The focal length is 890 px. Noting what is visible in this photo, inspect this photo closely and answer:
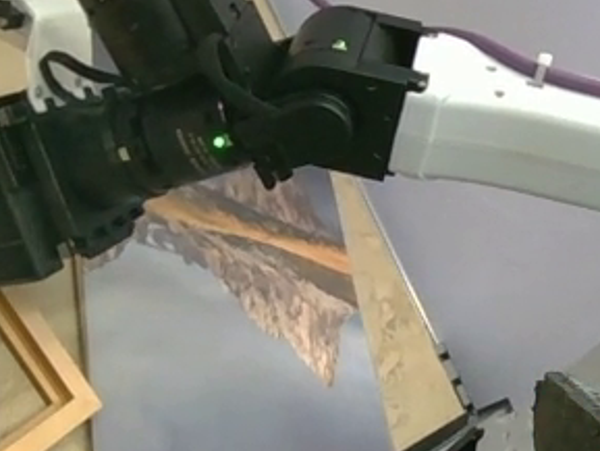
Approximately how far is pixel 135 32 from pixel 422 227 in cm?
60.7

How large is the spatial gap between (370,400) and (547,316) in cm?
24.1

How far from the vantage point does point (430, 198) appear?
0.977m

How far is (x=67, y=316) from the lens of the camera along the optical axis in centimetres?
59.4

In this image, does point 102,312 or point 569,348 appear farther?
point 569,348

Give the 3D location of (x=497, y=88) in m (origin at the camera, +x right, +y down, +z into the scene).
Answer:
(0.093, -0.064, 0.419)

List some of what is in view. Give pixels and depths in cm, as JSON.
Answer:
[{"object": "brown panel", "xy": [248, 398], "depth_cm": 67.4}]

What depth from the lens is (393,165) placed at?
1.399ft

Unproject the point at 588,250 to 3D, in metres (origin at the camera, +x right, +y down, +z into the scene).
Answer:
(0.286, 0.025, 0.878)

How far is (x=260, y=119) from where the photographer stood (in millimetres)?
427

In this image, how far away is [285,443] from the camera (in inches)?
26.78

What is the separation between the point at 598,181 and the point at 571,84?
0.050 m

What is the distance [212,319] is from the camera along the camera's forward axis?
686 mm

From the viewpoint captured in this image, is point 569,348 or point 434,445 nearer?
point 434,445

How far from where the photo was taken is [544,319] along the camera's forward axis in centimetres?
91.5

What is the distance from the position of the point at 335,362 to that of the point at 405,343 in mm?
127

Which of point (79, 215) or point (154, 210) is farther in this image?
point (154, 210)

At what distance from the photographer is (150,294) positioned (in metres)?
0.653
